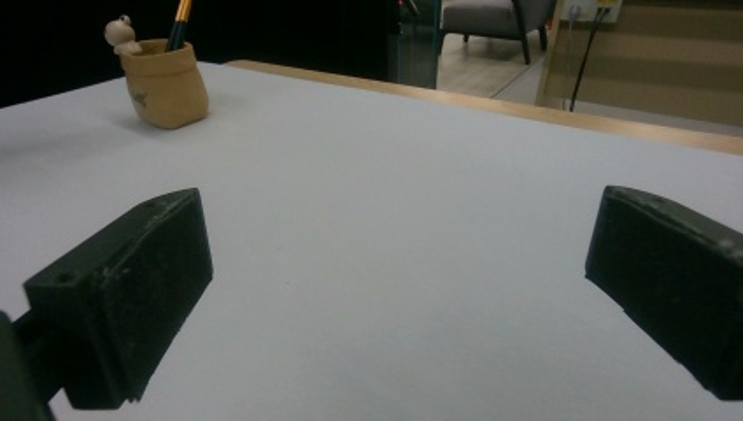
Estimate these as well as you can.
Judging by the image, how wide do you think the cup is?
2.8 inches.
